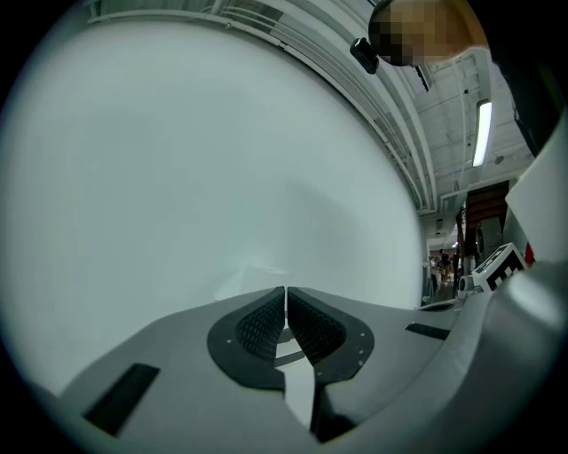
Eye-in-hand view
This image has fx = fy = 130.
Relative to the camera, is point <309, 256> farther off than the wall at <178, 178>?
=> yes
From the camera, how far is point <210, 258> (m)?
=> Roughly 0.222 metres.
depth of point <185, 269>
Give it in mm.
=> I'd say 195 millimetres.
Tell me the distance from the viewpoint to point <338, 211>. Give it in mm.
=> I'd say 456 millimetres.
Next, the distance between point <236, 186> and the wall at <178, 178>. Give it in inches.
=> Around 4.6 inches, point to point.
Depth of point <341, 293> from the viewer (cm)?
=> The camera is 39.2 centimetres from point <341, 293>.
